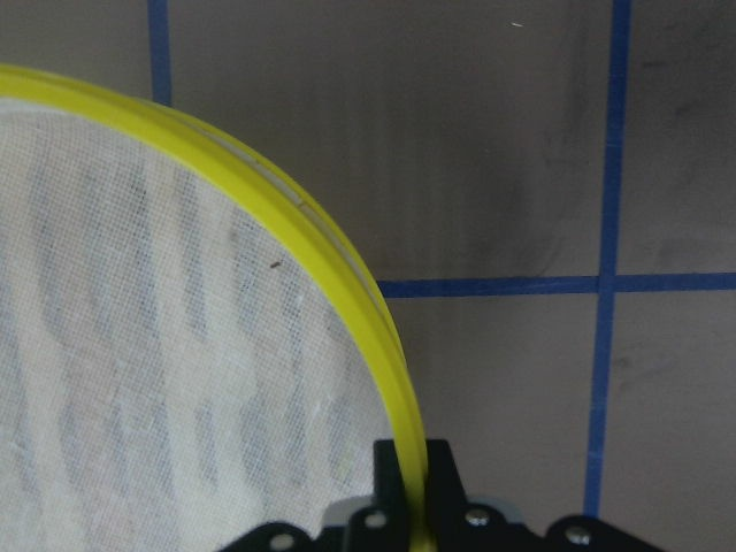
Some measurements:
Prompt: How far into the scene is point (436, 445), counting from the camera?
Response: It's 15.2 centimeters away.

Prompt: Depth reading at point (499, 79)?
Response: It's 28.0 centimeters away.

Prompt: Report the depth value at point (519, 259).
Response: Its depth is about 29.7 centimeters.

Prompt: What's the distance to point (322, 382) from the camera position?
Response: Close to 16.2 centimeters.

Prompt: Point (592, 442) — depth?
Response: That's 31.6 centimeters.

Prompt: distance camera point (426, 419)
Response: The camera is 31.1 centimeters from point (426, 419).

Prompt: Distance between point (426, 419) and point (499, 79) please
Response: Roughly 19.2 centimeters in a straight line.

